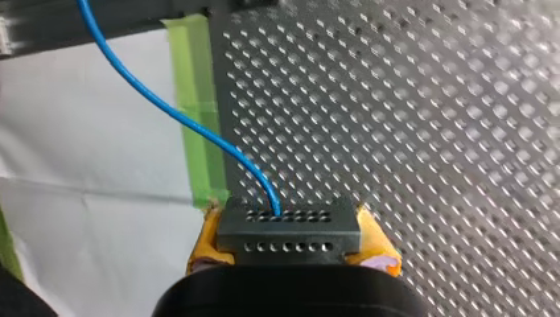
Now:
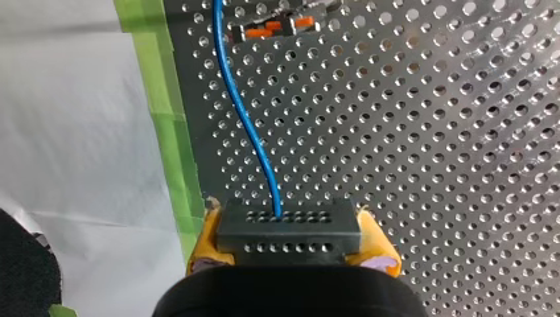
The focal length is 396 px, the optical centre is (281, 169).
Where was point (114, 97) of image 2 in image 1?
[178, 251]
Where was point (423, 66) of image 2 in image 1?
[433, 275]
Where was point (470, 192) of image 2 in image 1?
out of view
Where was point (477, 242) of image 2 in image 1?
out of view
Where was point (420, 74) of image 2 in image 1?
[431, 280]
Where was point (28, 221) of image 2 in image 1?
out of view
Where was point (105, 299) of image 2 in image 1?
out of view
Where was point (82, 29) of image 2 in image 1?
[162, 200]
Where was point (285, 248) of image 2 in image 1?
moved
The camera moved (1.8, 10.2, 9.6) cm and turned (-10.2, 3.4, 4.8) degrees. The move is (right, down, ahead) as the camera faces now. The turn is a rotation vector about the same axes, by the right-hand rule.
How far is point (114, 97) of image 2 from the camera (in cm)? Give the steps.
Same point in image 1: (178, 251)
Lens distortion: small
Corrected for the turn = (178, 251) rotated by (10.2, -3.4, -4.8) degrees = (159, 189)
Parallax in y = 189 - 97 = 92 px
Pixels from centre = 189 - 169 = 20 px
Depth = (focal length * move down - pixels from centre * move ahead) / parallax = (396 * 10.2 - 20 * 9.6) / 92 = (4039.2 - 192) / 92 = 3847.2 / 92 = 41.8 cm
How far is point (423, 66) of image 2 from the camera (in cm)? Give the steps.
Same point in image 1: (433, 275)
Lens distortion: small
Corrected for the turn = (433, 275) rotated by (10.2, -3.4, -4.8) degrees = (408, 189)
Parallax in y = 189 - 66 = 123 px
Pixels from centre = 189 - 169 = 20 px
Depth = (focal length * move down - pixels from centre * move ahead) / parallax = (396 * 10.2 - 20 * 9.6) / 123 = (4039.2 - 192) / 123 = 3847.2 / 123 = 31.3 cm
